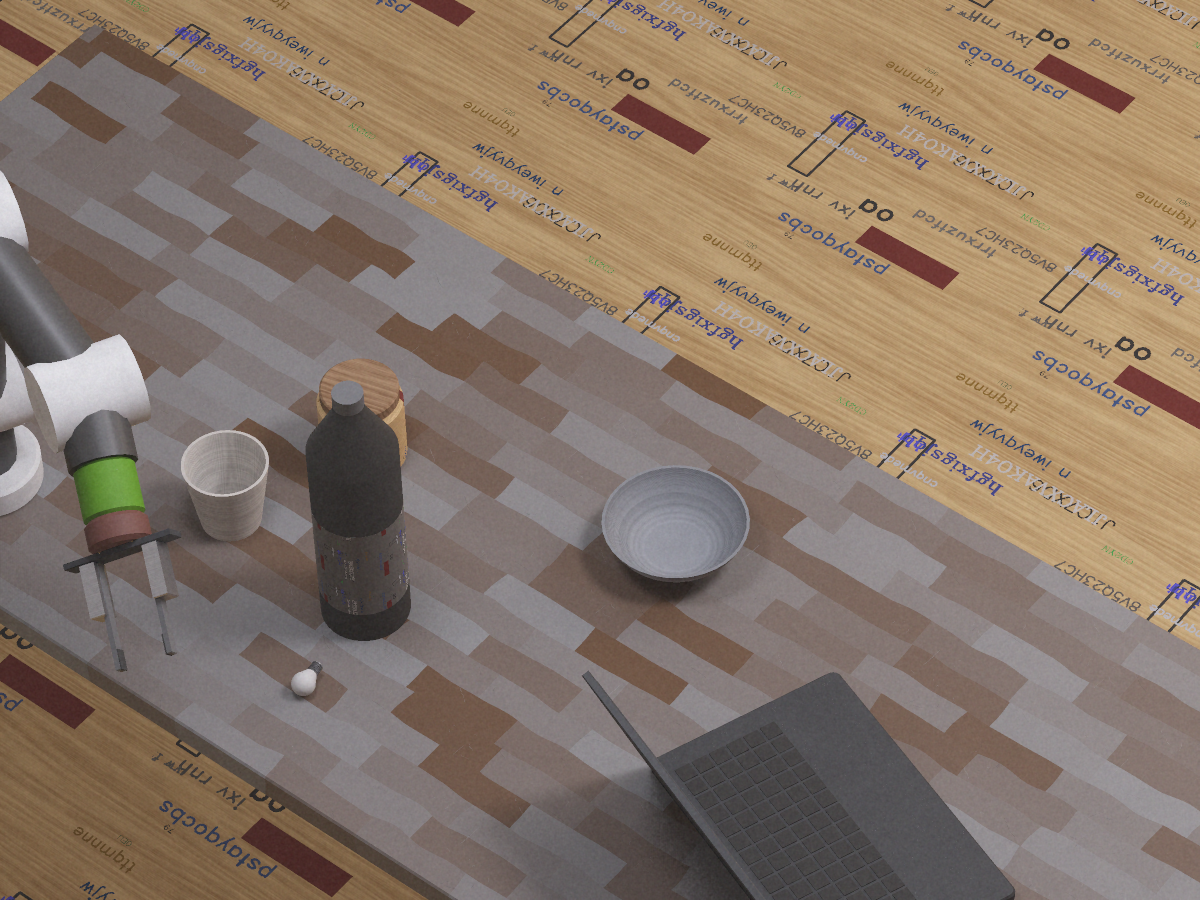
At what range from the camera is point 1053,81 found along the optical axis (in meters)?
6.121

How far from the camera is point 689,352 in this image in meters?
5.822

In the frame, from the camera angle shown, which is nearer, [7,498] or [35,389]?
[35,389]

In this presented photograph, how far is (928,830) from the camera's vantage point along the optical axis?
14.543 ft

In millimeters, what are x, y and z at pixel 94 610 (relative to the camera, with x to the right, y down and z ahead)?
(-456, 145, 4293)

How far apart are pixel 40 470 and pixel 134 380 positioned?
452 mm

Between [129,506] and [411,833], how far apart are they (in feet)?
1.405

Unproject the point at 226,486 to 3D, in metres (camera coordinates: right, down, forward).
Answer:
(-0.371, 0.036, 4.725)

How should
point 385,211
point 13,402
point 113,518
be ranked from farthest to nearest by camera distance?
point 385,211 → point 13,402 → point 113,518

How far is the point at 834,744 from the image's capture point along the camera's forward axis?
4.501m

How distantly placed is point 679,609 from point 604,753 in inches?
7.48

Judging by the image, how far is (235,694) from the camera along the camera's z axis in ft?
14.993

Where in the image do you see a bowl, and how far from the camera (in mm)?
(675,523), 4696 mm

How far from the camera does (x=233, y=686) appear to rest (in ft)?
15.014

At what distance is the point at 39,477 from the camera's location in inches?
186.41

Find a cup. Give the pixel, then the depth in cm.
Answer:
(227, 482), 472.2 cm

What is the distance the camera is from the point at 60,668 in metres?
5.514

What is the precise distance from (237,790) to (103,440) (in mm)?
1163

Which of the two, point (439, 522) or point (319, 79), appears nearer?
point (439, 522)
